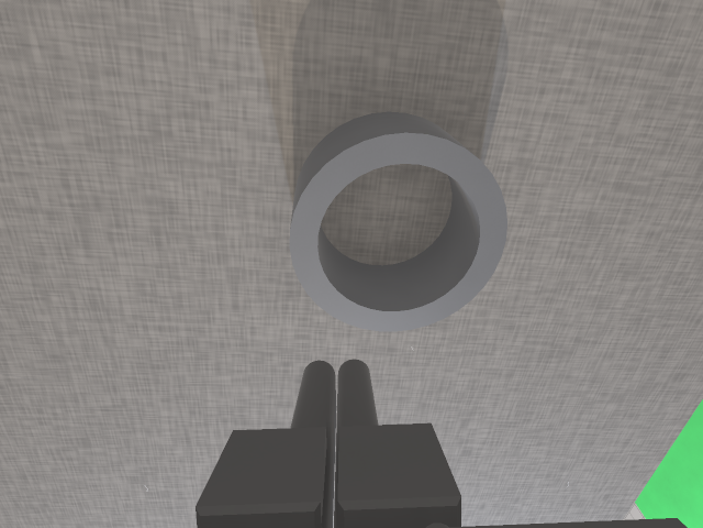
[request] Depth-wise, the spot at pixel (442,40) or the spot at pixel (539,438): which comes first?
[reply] The spot at pixel (442,40) is the nearer one.
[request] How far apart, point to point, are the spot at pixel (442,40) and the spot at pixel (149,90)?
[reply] Approximately 0.141 m.
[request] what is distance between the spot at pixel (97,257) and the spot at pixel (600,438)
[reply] Approximately 0.394 m.
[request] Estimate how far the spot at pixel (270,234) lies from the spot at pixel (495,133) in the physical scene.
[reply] About 0.134 m, straight-line.
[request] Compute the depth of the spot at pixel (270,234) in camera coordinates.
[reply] 0.247 m from the camera.
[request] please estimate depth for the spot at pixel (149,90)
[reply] The camera is 0.206 m from the spot at pixel (149,90).
